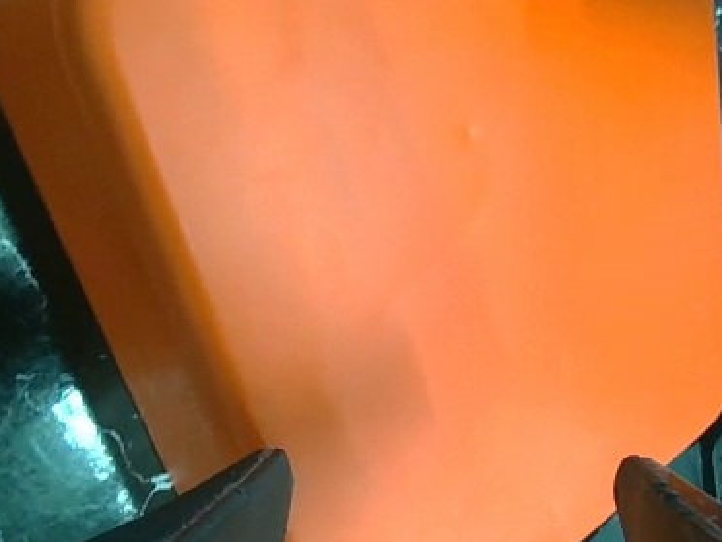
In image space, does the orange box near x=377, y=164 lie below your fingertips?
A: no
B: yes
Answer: A
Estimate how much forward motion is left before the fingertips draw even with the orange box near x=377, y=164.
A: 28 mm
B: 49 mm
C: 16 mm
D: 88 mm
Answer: B
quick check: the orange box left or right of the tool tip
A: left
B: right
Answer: A
